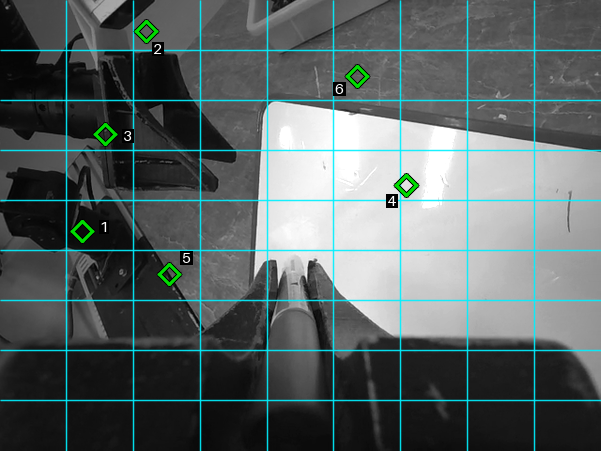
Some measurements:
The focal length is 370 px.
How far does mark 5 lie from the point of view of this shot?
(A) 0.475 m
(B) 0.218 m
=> A
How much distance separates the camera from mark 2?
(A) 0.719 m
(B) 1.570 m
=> A
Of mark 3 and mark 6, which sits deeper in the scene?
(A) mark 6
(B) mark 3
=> A
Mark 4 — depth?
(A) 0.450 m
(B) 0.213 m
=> B
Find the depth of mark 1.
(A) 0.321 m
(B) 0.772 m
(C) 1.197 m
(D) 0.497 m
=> D
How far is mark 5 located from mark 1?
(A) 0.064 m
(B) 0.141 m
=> B
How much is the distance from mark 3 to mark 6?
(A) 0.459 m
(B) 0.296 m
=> B
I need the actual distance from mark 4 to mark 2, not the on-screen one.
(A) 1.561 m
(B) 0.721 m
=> B
